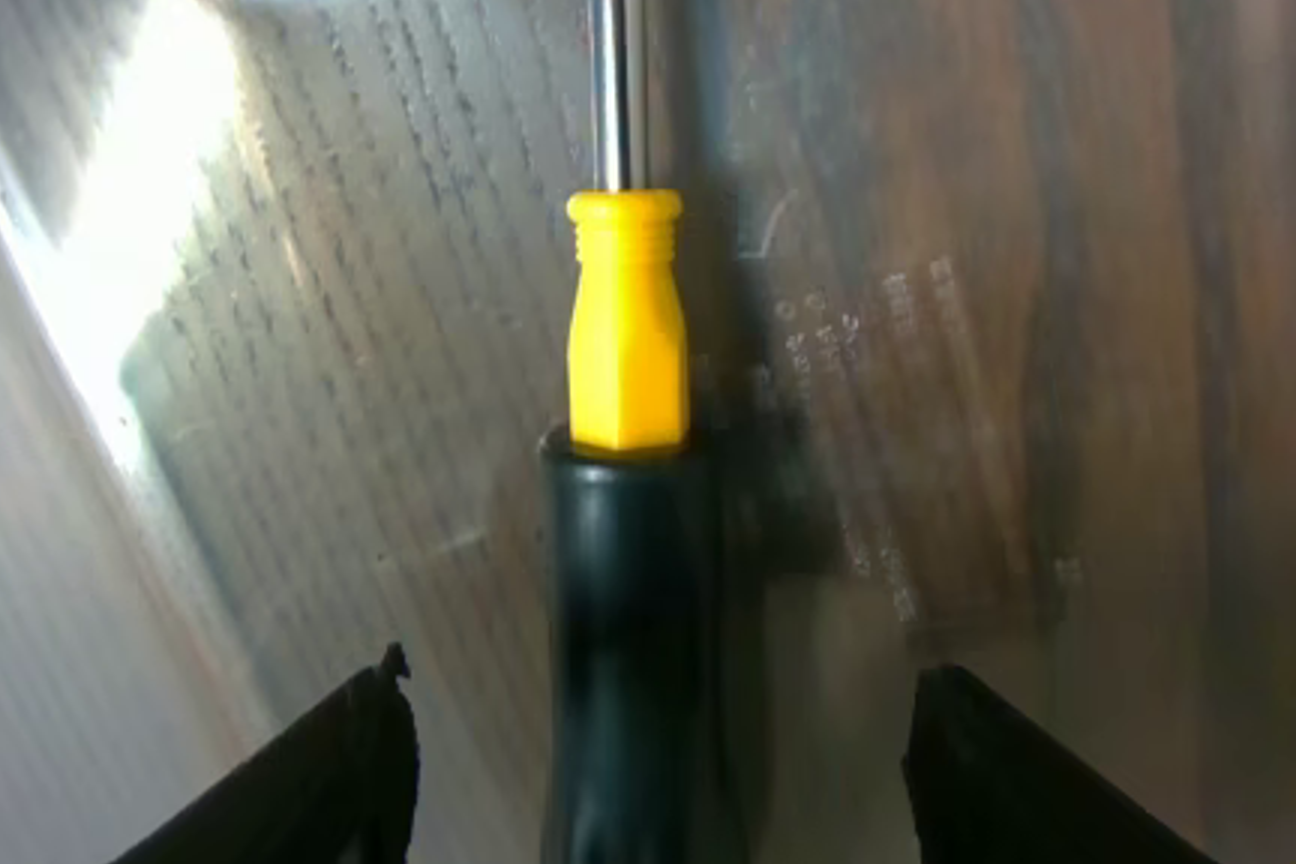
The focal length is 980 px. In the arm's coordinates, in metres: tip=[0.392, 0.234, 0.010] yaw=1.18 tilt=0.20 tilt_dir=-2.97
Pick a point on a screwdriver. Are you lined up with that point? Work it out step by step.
Screwdriver: at (643, 841)
Going straight down, the gripper lands at: (655, 744)
Offset right in the picture ≈ -0.001 m
Offset up in the picture ≈ -0.010 m
Picture right, in the arm's axes = (cos(yaw), sin(yaw)) = (cos(1.18), sin(1.18)) = (0.381, 0.925)
Picture up, in the arm's axes = (-sin(yaw), cos(yaw)) = (-0.925, 0.381)
Move = offset right × picture right + offset up × picture up = -0.001 × (0.381, 0.925) + (-0.010) × (-0.925, 0.381) = (0.009, -0.005) m
Goal = tip + move = (0.392, 0.234) + (0.009, -0.005) = (0.401, 0.229) m
Distance to move = √(0.009² + (-0.005)²) = 0.010 m
Lined up (within 0.02 m)? 0.010 < 0.02, so yes
